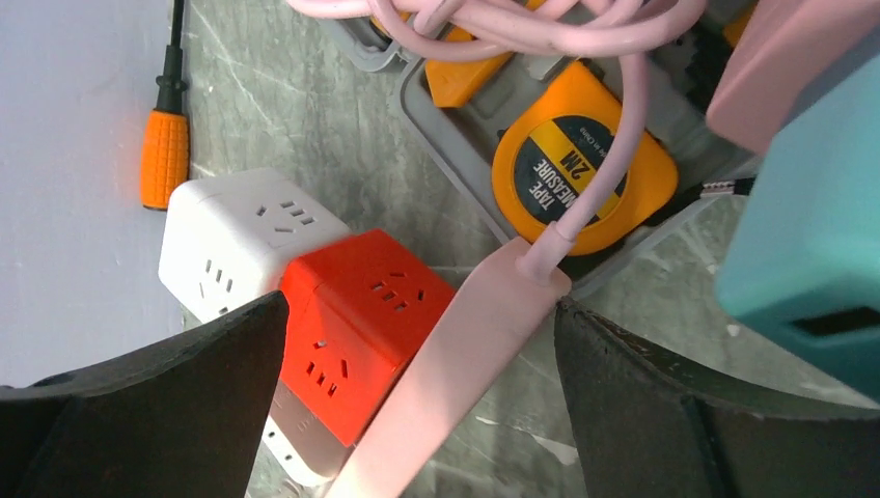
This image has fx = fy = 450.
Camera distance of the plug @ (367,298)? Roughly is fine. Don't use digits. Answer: one hundred seventy-two millimetres
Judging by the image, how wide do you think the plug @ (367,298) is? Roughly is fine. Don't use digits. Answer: fifty-seven millimetres
